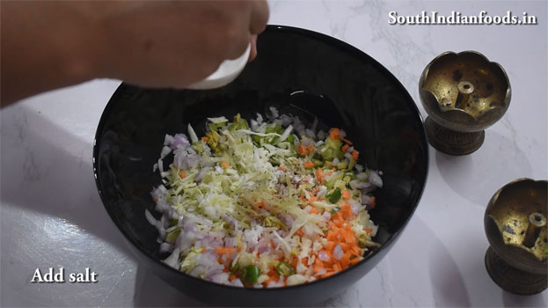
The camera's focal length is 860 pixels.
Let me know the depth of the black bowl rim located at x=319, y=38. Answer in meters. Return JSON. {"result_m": 0.59}
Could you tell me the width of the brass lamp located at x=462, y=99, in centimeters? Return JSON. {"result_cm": 6}
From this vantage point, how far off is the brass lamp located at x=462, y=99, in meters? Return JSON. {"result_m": 0.60}
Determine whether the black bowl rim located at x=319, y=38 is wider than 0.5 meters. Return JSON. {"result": false}
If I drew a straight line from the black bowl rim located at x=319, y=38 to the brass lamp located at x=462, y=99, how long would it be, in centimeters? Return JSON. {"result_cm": 11}
